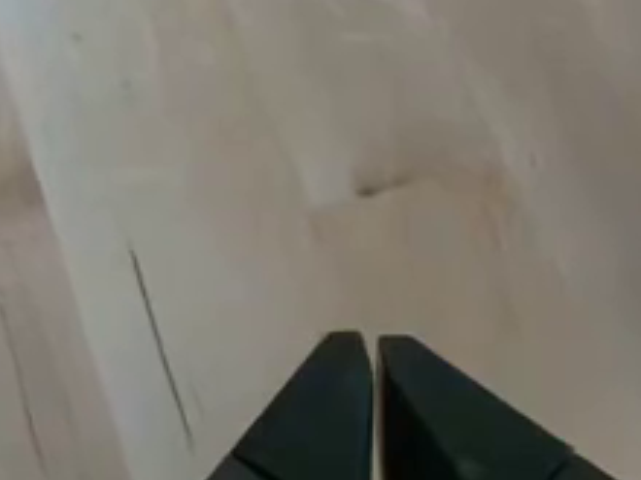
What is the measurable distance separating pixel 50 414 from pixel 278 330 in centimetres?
4.1

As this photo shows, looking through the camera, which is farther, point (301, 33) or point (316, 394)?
point (301, 33)

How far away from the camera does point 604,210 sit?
194 millimetres

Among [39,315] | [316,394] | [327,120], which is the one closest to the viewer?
[316,394]

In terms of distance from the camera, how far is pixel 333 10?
0.646ft

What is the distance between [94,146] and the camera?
0.565 ft

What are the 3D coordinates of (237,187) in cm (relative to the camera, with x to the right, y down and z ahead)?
(-1.6, -1.0, 17.6)

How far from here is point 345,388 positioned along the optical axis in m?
0.09

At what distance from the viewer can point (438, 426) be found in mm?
82

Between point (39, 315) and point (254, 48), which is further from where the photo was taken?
point (254, 48)

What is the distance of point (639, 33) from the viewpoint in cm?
21.5

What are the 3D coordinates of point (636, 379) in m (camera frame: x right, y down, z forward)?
(0.060, 0.027, 0.182)

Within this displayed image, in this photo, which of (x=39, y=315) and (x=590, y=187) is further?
(x=590, y=187)

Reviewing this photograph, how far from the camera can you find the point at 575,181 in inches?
7.70

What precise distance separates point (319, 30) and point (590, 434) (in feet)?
0.31

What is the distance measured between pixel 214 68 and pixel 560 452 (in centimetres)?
12.6

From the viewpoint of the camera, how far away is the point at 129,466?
153mm

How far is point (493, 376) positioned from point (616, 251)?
4.0 cm

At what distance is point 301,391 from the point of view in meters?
0.09

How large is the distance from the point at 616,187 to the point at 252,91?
3.07 inches

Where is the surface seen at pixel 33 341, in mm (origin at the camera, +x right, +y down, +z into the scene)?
(-48, 17, 156)

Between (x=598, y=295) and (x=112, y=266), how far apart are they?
0.09 m

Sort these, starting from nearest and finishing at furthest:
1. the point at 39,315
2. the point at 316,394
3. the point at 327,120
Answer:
the point at 316,394, the point at 39,315, the point at 327,120
